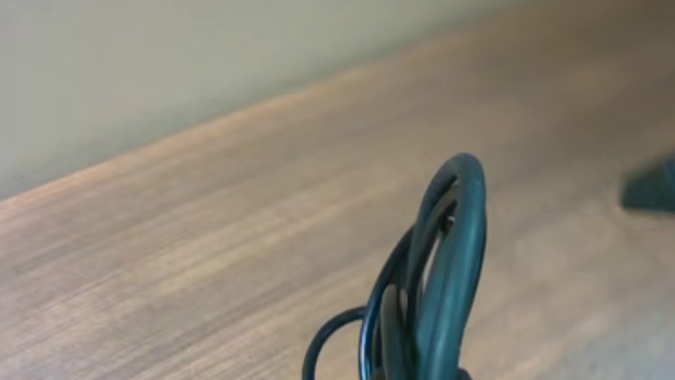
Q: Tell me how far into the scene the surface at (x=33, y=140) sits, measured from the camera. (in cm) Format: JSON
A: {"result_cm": 57.0}
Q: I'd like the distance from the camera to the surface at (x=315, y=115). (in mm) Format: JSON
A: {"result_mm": 616}
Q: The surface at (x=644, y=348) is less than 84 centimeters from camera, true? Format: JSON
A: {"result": true}
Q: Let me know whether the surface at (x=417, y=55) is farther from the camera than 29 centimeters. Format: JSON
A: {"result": true}
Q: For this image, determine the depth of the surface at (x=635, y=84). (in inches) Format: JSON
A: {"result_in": 23.6}
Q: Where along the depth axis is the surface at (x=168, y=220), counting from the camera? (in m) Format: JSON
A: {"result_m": 0.539}
